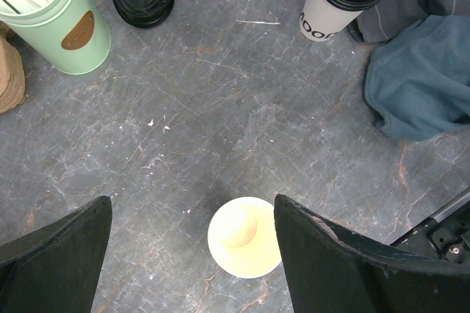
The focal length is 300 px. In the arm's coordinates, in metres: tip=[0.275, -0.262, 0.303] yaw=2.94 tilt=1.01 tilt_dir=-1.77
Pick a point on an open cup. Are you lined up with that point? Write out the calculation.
Open cup: pixel (244, 237)
Where the gripper would land, going straight down: (196, 202)
Offset right in the picture ~ 0.063 m
Offset up in the picture ~ -0.046 m
Picture right, in the arm's axes = (cos(yaw), sin(yaw)) = (cos(2.94), sin(2.94)) = (-0.980, 0.200)
Picture up, in the arm's axes = (-sin(yaw), cos(yaw)) = (-0.200, -0.980)
Move = offset right * picture right + offset up * picture up = 0.063 * (-0.980, 0.200) + (-0.046) * (-0.200, -0.980) = (-0.053, 0.058) m
New position = tip + move = (0.275, -0.262) + (-0.053, 0.058) = (0.222, -0.204) m
Length of the move = sqrt((-0.053)**2 + 0.058**2) = 0.079 m
Lined up (within 0.02 m)? 0.079 >= 0.02, so no
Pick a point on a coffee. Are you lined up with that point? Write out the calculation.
Coffee: pixel (324, 17)
Where the gripper would land, going straight down: (196, 202)
Offset right in the picture ~ 0.174 m
Offset up in the picture ~ 0.242 m
Picture right, in the arm's axes = (cos(yaw), sin(yaw)) = (cos(2.94), sin(2.94)) = (-0.980, 0.200)
Picture up, in the arm's axes = (-sin(yaw), cos(yaw)) = (-0.200, -0.980)
Move = offset right * picture right + offset up * picture up = 0.174 * (-0.980, 0.200) + 0.242 * (-0.200, -0.980) = (-0.219, -0.202) m
New position = tip + move = (0.275, -0.262) + (-0.219, -0.202) = (0.056, -0.464) m
Length of the move = sqrt((-0.219)**2 + (-0.202)**2) = 0.298 m
Lined up (within 0.02 m)? 0.298 >= 0.02, so no
